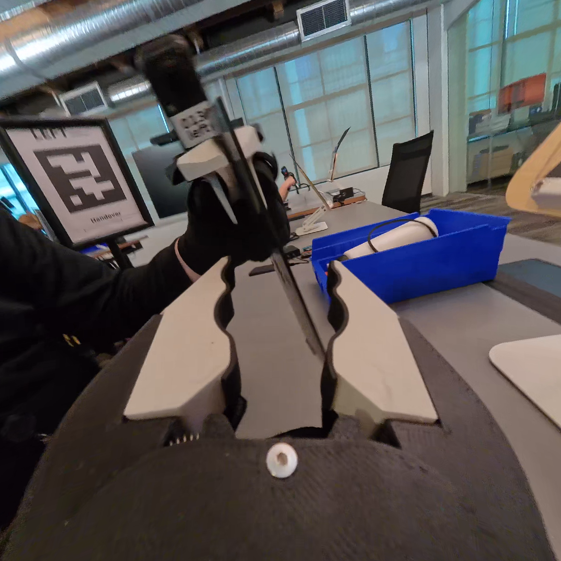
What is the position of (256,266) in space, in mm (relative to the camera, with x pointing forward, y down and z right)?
(944, -48, -94)

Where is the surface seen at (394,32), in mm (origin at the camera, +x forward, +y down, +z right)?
(4197, -3987, 1820)

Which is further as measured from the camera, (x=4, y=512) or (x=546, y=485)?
(x=4, y=512)

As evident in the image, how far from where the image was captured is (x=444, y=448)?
5.4cm

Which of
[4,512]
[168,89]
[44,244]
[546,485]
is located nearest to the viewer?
[546,485]

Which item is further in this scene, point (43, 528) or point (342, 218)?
point (342, 218)

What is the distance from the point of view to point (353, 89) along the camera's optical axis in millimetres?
4499

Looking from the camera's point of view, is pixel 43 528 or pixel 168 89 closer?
pixel 43 528

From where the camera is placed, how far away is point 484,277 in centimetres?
42.5

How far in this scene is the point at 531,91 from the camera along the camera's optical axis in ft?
12.625

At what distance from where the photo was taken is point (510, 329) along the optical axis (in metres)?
0.317

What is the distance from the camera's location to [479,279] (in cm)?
42.8

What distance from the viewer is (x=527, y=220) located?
2.557 metres

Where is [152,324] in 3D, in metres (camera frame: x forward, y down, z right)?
(0.087, 0.016, -0.044)

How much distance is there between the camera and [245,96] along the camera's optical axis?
15.131 ft

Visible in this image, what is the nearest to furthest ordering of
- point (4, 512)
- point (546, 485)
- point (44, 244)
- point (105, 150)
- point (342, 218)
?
point (546, 485), point (4, 512), point (44, 244), point (105, 150), point (342, 218)

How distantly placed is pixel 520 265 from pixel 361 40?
18.056 feet

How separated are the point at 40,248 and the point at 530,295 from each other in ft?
2.323

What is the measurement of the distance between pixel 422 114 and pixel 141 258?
18.760ft

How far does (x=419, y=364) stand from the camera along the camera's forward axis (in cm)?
7.4

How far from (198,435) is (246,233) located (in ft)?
0.657

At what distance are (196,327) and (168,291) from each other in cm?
32.9

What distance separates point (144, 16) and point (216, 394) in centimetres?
392.0
